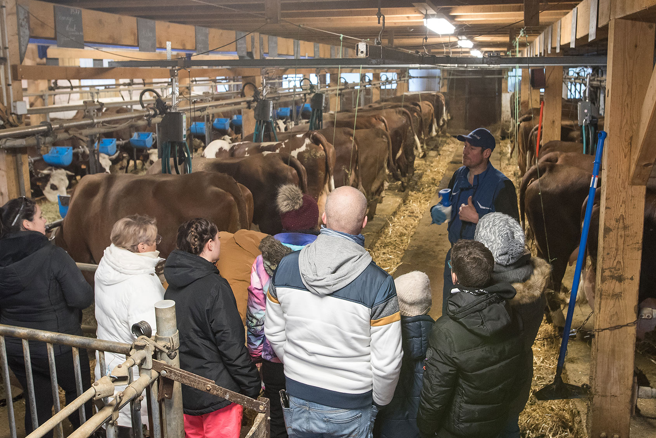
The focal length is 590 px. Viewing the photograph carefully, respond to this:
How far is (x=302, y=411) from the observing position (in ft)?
8.37

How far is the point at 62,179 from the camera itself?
10.7 metres

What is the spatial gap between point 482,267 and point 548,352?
2.92 meters

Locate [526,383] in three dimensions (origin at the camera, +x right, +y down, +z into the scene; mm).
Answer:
(935, 776, 2737)

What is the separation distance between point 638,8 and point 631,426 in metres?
2.66

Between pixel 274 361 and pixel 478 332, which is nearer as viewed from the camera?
pixel 478 332

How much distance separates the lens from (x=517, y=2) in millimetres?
6136

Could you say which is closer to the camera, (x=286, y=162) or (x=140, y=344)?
(x=140, y=344)

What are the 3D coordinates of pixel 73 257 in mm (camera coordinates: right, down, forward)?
(-2374, 362, 5544)

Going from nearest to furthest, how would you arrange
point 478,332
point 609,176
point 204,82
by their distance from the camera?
point 478,332 → point 609,176 → point 204,82

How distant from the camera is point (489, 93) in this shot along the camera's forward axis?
2155cm

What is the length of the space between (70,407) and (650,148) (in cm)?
301

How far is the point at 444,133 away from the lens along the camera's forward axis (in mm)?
20594

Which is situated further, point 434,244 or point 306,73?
point 306,73

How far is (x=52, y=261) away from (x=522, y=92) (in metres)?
13.2

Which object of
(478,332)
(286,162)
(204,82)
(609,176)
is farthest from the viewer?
(204,82)

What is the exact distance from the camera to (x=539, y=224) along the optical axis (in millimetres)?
5996

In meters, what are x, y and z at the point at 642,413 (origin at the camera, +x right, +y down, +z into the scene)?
(2.17, 1.34, 3.99)

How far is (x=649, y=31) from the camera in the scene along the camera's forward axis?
3124mm

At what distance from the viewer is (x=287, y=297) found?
2.46 metres

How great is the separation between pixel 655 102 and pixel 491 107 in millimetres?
19592

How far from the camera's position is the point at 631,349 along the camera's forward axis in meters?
3.44

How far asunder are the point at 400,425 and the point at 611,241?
1683mm
